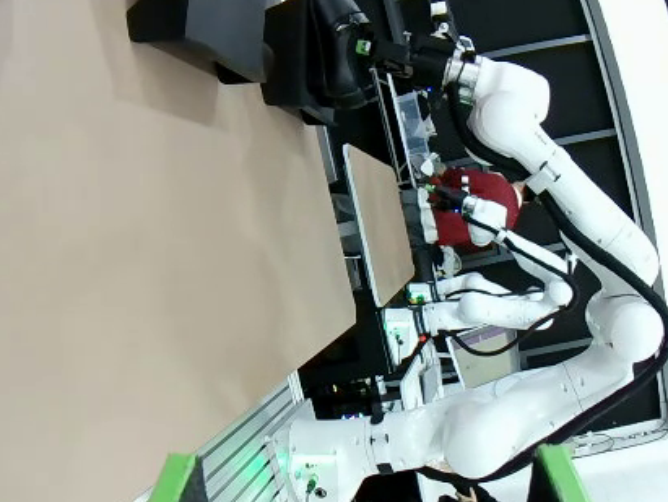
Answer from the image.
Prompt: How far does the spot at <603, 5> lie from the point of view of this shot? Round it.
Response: 401 cm.

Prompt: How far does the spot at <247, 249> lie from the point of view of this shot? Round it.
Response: 75 cm.

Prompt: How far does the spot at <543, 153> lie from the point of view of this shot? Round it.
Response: 89 cm.

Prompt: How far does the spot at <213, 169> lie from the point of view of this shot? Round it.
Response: 70 cm.

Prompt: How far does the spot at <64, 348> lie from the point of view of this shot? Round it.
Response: 38 cm.

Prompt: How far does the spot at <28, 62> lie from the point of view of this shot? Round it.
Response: 39 cm.

